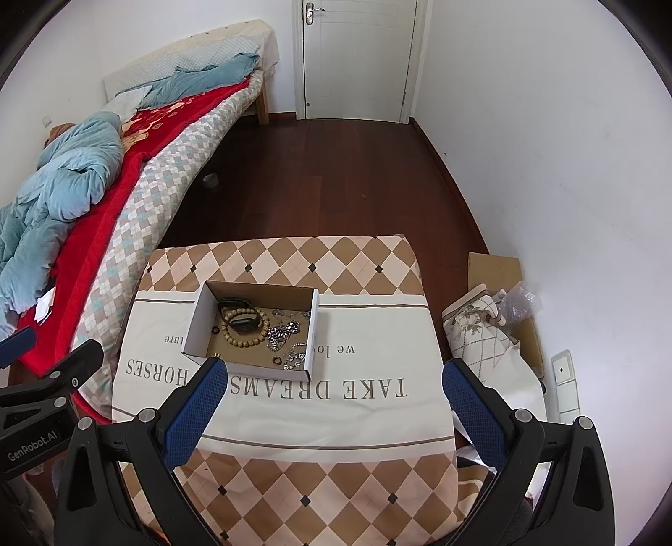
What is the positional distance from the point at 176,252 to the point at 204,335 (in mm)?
237

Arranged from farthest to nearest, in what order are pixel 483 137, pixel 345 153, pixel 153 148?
1. pixel 345 153
2. pixel 483 137
3. pixel 153 148

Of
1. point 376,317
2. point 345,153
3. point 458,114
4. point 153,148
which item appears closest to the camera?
point 376,317

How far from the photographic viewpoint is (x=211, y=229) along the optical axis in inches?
44.74

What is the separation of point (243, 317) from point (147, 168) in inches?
26.42

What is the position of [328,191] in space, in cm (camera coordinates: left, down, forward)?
(3.0, -48.7, 128.5)

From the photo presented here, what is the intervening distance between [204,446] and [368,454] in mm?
242

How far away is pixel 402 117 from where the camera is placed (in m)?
1.800

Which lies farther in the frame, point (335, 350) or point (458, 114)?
point (458, 114)

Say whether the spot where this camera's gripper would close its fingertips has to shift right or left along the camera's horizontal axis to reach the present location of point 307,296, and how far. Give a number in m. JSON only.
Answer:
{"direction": "left", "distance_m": 0.041}

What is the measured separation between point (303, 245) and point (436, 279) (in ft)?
2.328

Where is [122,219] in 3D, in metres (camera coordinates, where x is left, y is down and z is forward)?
(0.575, -0.179, 0.511)

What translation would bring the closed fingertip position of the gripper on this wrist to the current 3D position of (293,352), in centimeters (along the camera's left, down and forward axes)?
(6.3, 6.5, 25.2)

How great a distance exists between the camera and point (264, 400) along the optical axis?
13.51 inches

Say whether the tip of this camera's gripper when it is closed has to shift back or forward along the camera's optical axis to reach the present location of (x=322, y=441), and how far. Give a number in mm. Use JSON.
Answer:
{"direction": "forward", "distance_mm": 185}

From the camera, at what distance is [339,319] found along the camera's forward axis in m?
0.417

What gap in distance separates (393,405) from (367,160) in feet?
4.888

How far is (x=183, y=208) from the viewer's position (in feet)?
4.004

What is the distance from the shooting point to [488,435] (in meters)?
0.065

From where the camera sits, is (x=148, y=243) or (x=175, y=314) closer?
(x=175, y=314)

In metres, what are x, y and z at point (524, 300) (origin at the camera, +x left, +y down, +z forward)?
(-0.609, 0.047, 0.668)

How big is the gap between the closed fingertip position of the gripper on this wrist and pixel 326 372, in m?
0.257

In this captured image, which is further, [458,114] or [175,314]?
[458,114]

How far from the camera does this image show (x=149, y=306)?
1.359 ft

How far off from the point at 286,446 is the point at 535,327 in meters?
0.835

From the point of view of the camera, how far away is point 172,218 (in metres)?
0.638

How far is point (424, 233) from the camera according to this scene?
115.4 cm
